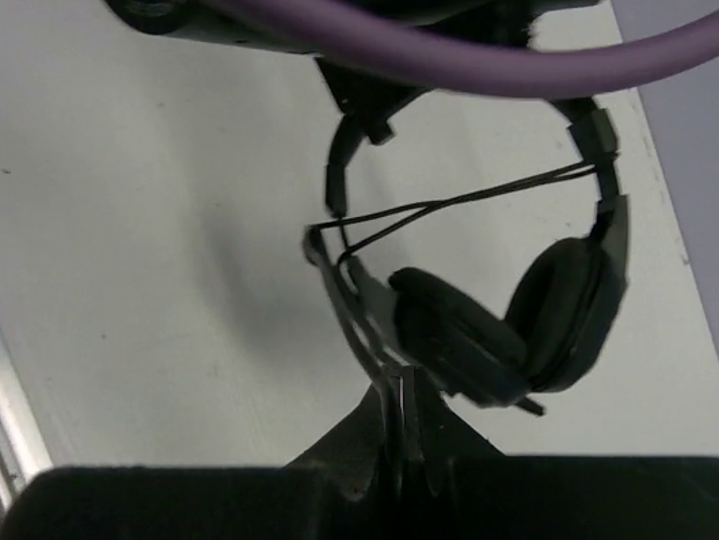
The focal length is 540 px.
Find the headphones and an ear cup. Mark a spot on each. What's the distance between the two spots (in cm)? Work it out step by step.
Headphones: at (494, 360), depth: about 26.3 cm
Ear cup: at (546, 312), depth: about 27.7 cm
Difference across the image: about 3.7 cm
Depth difference = 27.7 - 26.3 = 1.4 cm
Distance = sqrt(difference across the image^2 + depth difference^2) = sqrt(3.7^2 + 1.4^2) = 4.0 cm
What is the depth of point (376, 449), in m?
0.083
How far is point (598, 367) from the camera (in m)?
0.591
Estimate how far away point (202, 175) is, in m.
0.414
